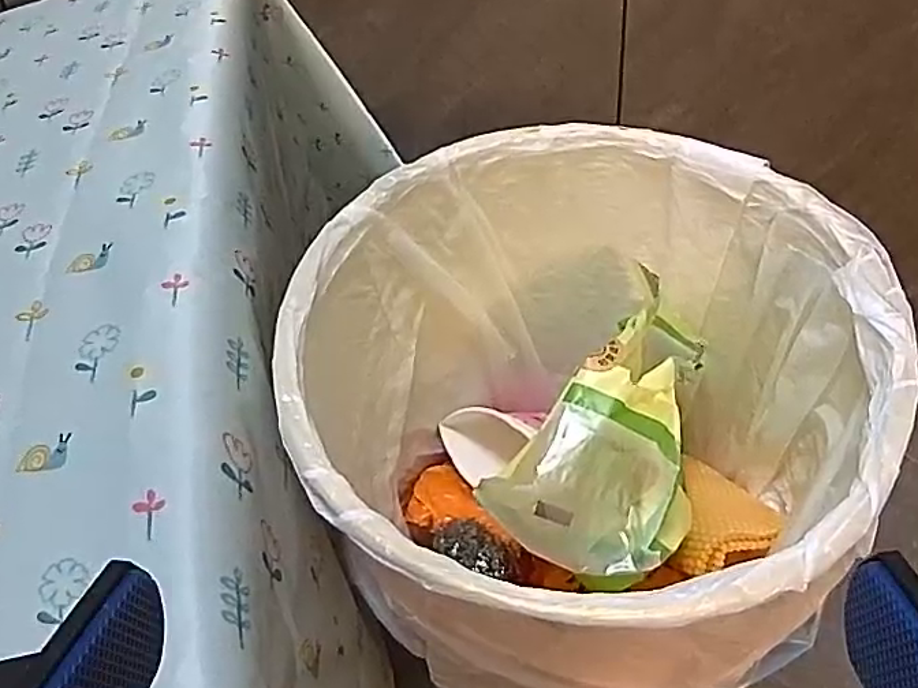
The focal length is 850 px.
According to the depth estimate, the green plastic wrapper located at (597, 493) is 33.2 cm from the camera.
